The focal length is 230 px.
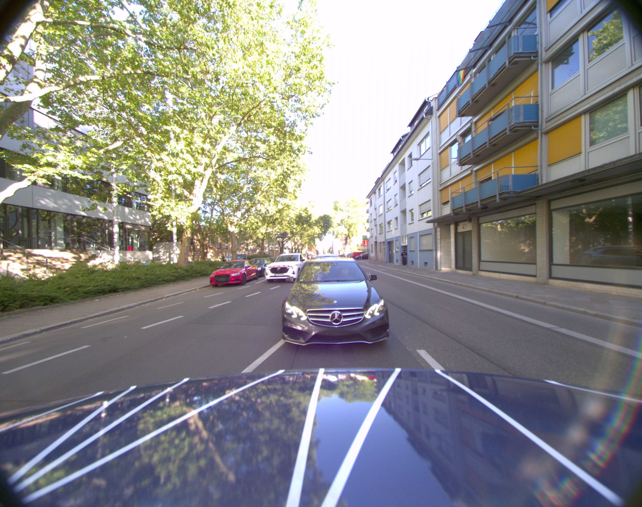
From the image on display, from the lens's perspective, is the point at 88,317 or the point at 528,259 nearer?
the point at 88,317

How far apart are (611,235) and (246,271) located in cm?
2078

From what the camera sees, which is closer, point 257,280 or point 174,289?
point 174,289

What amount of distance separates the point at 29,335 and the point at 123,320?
168 cm

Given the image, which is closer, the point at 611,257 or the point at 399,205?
the point at 611,257

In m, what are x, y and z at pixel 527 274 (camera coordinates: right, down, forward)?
(8.97, 0.80, 9.87)

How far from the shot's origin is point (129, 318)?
6.73 meters

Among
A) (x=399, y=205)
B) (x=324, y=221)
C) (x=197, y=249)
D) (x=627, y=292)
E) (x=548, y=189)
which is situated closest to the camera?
(x=627, y=292)

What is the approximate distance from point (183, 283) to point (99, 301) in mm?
4986

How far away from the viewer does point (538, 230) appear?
9.13 m

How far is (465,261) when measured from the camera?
14.1 m

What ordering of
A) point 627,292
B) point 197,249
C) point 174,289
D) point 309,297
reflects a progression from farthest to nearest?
point 197,249 → point 174,289 → point 627,292 → point 309,297

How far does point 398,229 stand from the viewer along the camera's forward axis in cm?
2683

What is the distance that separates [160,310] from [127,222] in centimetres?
2362

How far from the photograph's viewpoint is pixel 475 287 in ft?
33.0

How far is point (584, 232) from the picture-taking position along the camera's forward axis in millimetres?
12701

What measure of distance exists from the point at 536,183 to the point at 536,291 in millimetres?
4265

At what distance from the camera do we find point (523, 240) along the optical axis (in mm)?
12736

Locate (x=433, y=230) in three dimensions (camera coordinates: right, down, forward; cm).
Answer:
(889, -208, 1806)

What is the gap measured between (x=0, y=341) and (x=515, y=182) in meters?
16.1

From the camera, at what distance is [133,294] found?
10.1 metres

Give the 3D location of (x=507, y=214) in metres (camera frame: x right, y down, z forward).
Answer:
(8.91, -1.99, 10.84)

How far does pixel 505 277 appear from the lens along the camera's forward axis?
10946 mm
